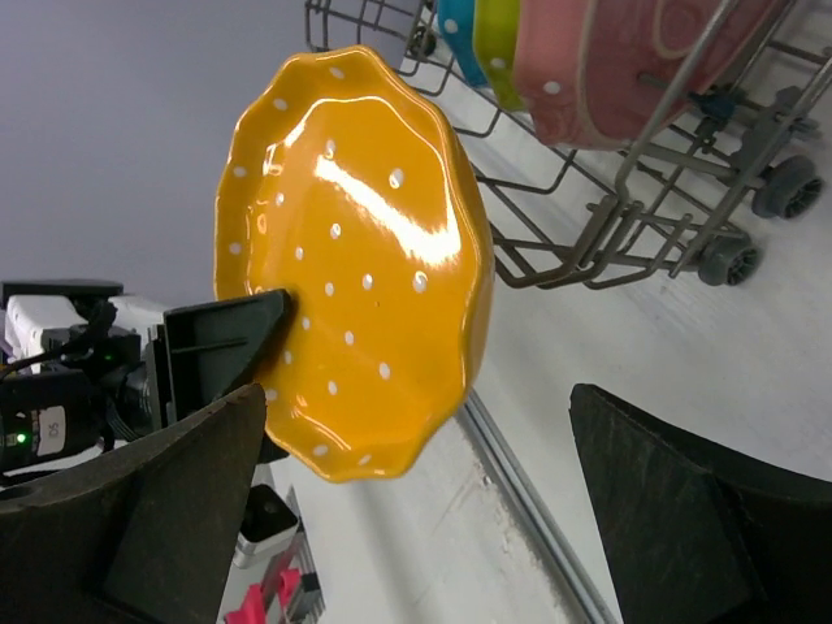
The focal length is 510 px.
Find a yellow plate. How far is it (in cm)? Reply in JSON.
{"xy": [351, 202], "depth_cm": 23.0}
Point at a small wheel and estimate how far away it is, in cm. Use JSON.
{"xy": [729, 260], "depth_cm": 28.9}
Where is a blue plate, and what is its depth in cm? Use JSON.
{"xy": [460, 26], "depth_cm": 26.4}
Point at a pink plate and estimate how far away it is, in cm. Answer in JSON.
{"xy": [581, 55], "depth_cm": 19.8}
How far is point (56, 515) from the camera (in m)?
0.065
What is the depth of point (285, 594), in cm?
95.2
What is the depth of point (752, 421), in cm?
30.3
